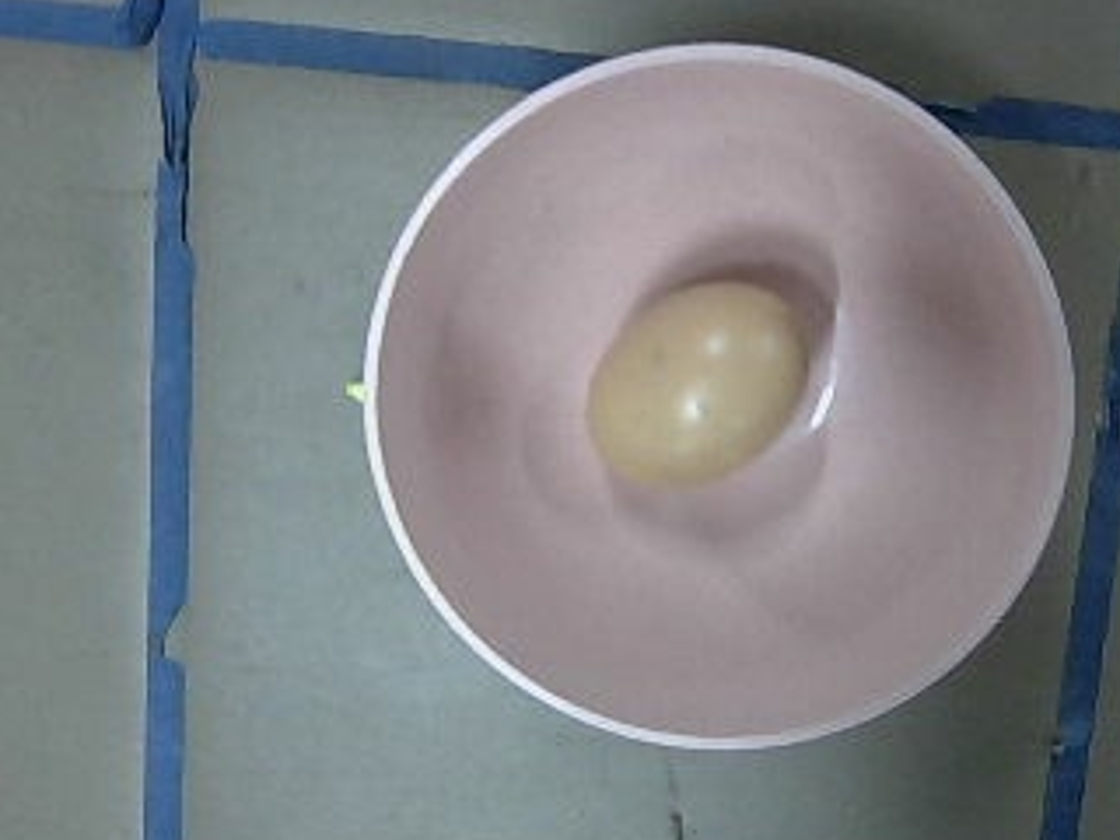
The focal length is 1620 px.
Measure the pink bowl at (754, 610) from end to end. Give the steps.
Actual span: about 14.8 cm
Edge pixels: (369, 397), (1072, 397)
Span in the image = 1072 - 369 = 703 px
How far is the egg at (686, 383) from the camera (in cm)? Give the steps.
Actual span: about 5.1 cm
Edge pixels: (593, 383), (803, 383)
Span in the image = 803 - 593 = 210 px
Distance = focal length * actual span / span in the image = 1620 * 5.1 / 210 = 39.3 cm
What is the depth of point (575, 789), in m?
0.430
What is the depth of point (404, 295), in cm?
34.0
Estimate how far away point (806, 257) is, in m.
0.393
